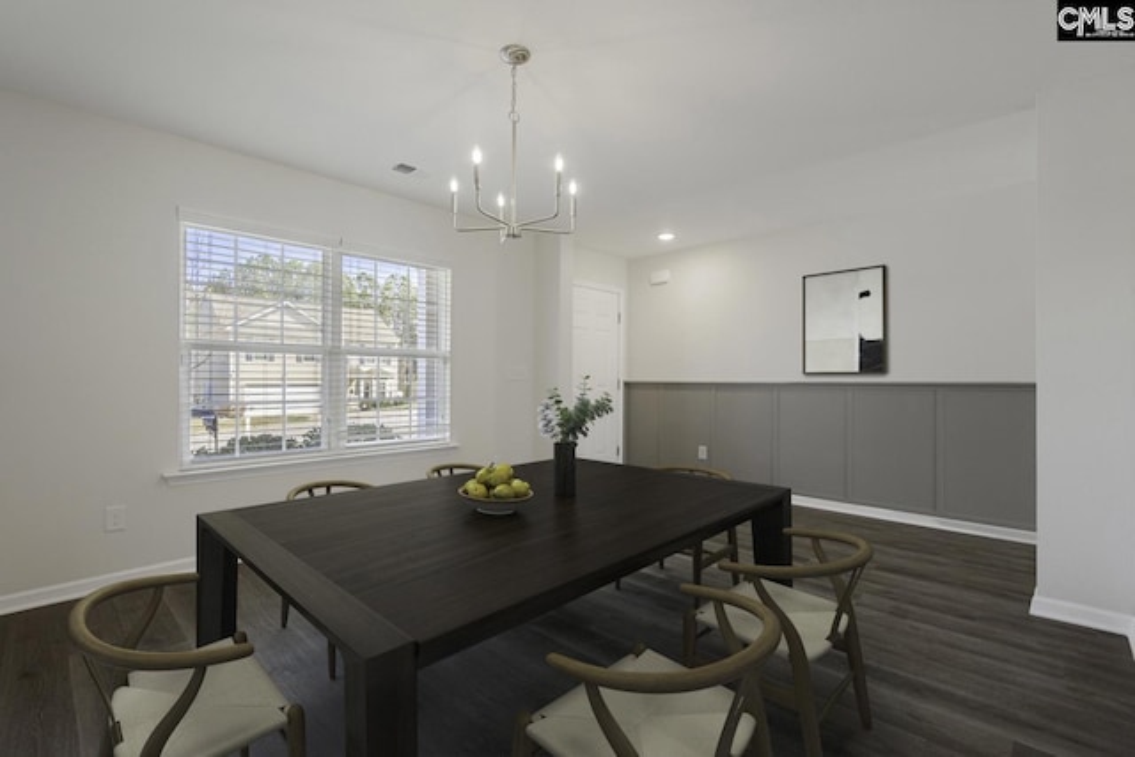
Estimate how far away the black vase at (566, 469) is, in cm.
218.6
